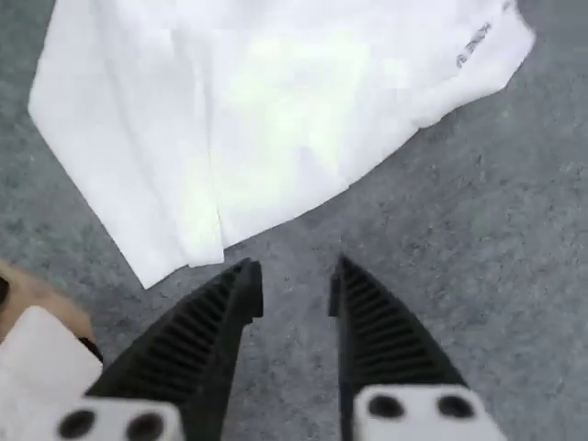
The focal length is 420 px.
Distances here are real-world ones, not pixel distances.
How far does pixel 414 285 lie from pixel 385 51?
132 millimetres

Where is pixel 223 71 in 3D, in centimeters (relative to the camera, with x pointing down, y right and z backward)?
(-6.3, -2.8, -18.3)

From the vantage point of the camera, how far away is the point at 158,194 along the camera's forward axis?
189 millimetres

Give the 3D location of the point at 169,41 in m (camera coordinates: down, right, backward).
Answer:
(-0.072, -0.050, -0.174)

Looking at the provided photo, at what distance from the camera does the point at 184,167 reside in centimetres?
18.9

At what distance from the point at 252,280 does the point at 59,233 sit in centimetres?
10.5

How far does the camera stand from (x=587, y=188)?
269 mm

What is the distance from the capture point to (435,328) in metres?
0.264

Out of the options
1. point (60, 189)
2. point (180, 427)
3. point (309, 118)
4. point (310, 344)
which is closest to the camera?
point (180, 427)

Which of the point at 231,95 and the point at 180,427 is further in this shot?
the point at 231,95

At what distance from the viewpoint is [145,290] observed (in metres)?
0.200

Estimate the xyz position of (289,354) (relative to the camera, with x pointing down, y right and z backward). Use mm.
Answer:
(78, 1, -234)

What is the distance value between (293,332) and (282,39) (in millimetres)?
150

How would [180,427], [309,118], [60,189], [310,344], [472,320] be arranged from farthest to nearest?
1. [472,320]
2. [310,344]
3. [309,118]
4. [60,189]
5. [180,427]

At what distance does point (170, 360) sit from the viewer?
9.0 centimetres

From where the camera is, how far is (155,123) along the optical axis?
0.594 feet

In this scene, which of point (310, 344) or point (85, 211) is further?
point (310, 344)

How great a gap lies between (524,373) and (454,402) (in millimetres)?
276

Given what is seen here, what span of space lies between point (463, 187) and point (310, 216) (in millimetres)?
93

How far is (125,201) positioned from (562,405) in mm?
357

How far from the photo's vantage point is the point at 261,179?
0.201 meters

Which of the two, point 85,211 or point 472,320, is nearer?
point 85,211

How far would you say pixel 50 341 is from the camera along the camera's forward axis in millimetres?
168
